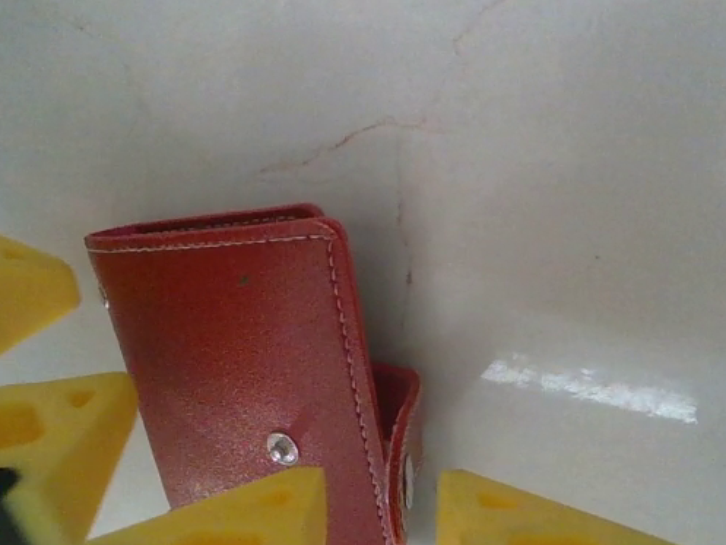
Prompt: how far apart point (x=509, y=53) and point (x=86, y=383)
(Unit: centimeters) Format: JSON
Response: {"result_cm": 11.0}

Prompt: Give me the range from the camera to point (x=509, y=53). (Unit: centimeters) Format: JSON
Response: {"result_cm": 11.1}

Prompt: Find the distance between point (x=674, y=143) and point (x=596, y=459). (Unit: centimeters) Format: JSON
Response: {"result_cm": 7.0}

Prompt: Camera distance of point (x=596, y=459) (centimeters)? Format: JSON
Response: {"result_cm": 12.8}

